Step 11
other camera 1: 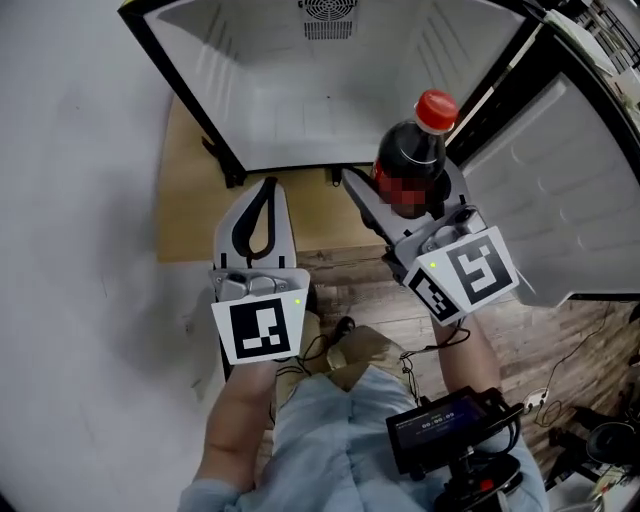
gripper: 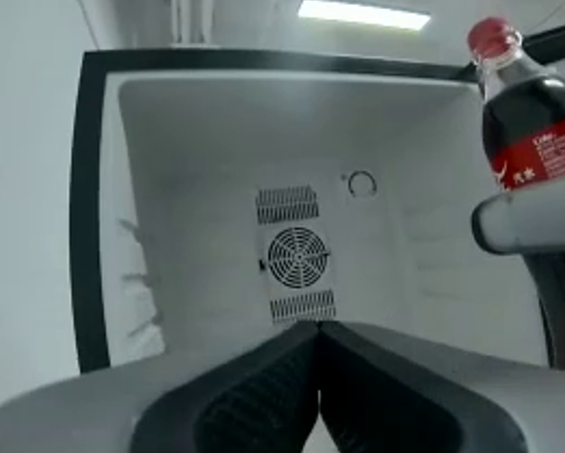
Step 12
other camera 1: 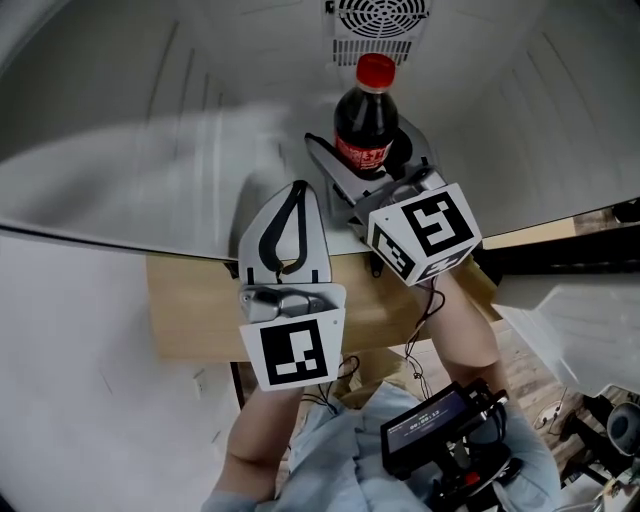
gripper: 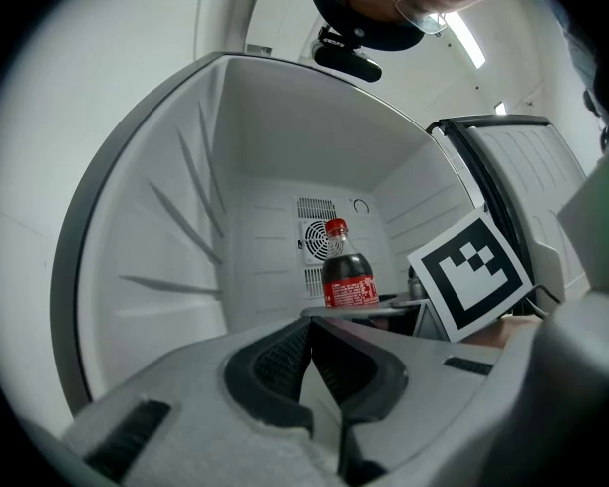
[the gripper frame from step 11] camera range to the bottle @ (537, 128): 12.0 cm
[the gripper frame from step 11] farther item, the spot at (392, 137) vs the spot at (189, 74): the spot at (392, 137)
